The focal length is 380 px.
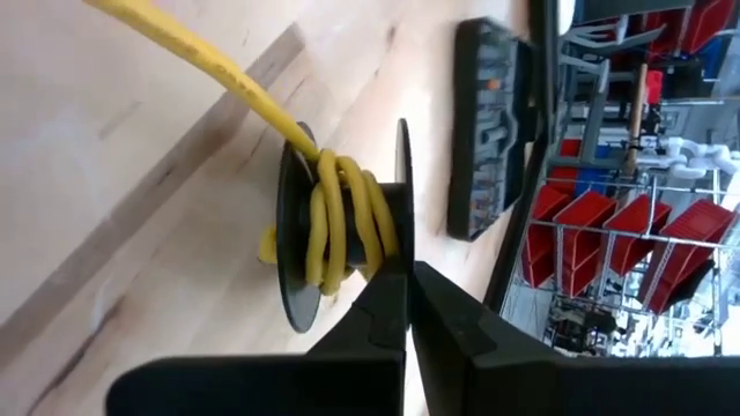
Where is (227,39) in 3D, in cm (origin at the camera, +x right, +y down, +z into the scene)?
(-4.3, -5.1, 11.1)

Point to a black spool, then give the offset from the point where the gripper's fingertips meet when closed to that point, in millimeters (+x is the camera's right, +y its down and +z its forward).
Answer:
[303,232], offset (-32, -12, 6)

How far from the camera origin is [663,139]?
8.893ft

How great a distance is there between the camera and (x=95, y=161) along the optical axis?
3.43 inches

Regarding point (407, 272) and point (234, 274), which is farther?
point (234, 274)

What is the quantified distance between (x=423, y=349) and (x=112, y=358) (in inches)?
3.16

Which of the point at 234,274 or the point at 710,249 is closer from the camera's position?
the point at 234,274

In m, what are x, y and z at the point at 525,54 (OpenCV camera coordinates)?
(0.149, -0.151, 0.363)

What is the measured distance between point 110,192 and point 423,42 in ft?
0.586

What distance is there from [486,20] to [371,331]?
0.799ft

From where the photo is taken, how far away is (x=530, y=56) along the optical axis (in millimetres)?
372

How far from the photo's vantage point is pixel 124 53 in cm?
8.9

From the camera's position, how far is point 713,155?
8.340ft

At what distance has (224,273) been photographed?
0.401ft

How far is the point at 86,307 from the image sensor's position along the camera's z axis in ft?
0.294

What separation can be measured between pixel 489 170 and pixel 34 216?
0.889 ft

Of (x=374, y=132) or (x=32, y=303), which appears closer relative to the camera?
(x=32, y=303)

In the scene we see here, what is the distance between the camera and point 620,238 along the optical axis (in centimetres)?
254.8
